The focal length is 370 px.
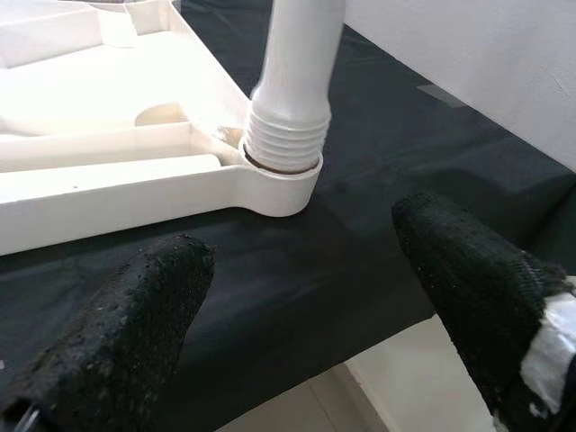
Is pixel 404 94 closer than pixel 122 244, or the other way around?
pixel 122 244

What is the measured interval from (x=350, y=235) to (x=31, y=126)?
8.37 inches

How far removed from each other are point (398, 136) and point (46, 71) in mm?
302

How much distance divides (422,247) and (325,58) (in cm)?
13.3

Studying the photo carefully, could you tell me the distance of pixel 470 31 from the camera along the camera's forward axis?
0.41 meters

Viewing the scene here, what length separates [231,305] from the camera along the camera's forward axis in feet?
0.61

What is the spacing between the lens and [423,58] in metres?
0.46

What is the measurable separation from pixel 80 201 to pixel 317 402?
0.77m

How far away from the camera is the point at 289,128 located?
0.20 m

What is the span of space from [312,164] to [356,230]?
5.3cm

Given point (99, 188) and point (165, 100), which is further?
point (165, 100)

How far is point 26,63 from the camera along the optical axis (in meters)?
0.30

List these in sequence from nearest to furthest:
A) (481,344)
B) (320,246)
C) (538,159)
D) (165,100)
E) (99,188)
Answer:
(481,344) < (99,188) < (320,246) < (165,100) < (538,159)

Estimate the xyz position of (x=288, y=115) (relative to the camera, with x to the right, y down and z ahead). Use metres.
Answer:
(-0.001, -0.054, 0.199)

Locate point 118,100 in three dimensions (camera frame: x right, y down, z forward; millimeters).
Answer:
(-133, -90, 283)

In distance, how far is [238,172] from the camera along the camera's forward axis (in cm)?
20.9

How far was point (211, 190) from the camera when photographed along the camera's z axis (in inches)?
8.16

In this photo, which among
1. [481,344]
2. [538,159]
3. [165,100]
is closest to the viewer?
[481,344]

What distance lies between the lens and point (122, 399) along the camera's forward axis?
6.0 centimetres

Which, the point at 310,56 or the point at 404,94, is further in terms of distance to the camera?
the point at 404,94

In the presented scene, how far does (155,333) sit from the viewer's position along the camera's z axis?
69mm

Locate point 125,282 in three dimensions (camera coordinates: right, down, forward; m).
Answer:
(-0.031, 0.013, 0.069)

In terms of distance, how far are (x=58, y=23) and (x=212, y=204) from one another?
244 mm
